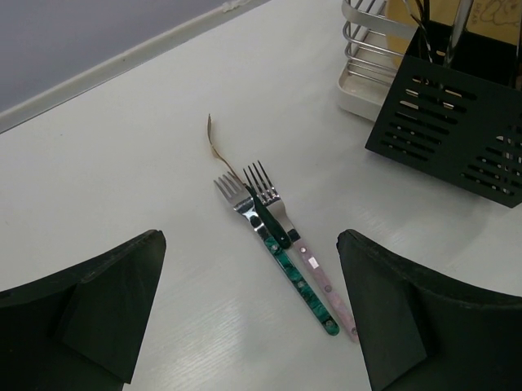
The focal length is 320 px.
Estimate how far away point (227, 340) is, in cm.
31.2
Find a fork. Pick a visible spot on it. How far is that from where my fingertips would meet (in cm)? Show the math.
Where the fingertips would meet: at (250, 234), depth ≈ 14.9 cm
Fork: at (231, 186), depth ≈ 36.8 cm
Ahead = object depth − fingertip depth = 36.8 − 14.9 = 21.9 cm
Right of the fingertips ≈ -3.1 cm
Down from the fingertips ≈ -3.1 cm
Total distance = √(ahead² + right² + down²) = √(21.9² + (-3.1)² + (-3.1)²) = 22.3 cm
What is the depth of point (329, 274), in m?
0.329
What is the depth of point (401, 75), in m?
0.250
